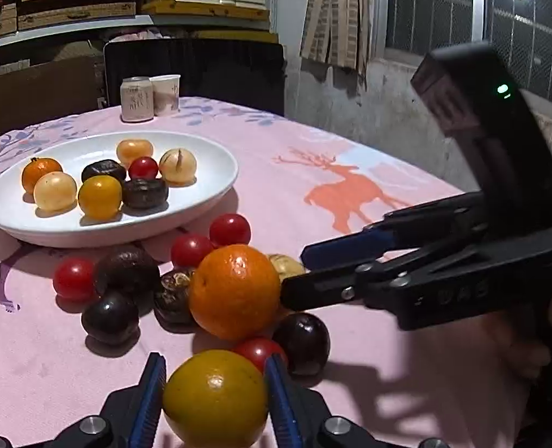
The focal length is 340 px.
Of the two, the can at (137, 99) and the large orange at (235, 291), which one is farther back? the can
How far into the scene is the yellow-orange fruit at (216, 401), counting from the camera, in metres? roughly 0.088 m
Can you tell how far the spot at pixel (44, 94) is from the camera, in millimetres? roughly 1088 mm
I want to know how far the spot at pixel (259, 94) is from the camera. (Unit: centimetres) roughly 177.8 cm
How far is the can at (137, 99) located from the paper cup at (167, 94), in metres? roughly 0.073 m
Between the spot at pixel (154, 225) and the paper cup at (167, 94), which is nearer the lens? the spot at pixel (154, 225)
